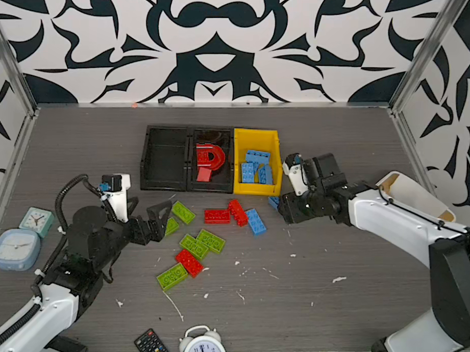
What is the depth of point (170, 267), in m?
0.879
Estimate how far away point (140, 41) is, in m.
1.116
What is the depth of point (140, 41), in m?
1.113
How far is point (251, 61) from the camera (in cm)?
117.1
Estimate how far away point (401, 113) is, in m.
1.297
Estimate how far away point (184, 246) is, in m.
0.921
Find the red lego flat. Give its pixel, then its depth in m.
(212, 216), 0.979 m
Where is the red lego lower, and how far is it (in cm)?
(194, 267), 88.8 cm
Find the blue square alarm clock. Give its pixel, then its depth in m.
(13, 249), 0.898 m
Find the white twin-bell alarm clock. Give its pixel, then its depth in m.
(202, 348), 0.769 m
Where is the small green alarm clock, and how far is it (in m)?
(40, 220), 0.957 m
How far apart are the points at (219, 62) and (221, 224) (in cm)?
48.7
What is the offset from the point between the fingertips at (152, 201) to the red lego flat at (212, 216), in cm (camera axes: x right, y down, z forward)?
13.5, 5.9, 14.6
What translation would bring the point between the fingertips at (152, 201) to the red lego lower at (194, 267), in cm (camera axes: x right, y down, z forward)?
8.9, 16.0, 5.5
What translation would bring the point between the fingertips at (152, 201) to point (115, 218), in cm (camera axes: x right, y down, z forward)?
-6.2, 2.1, -8.7
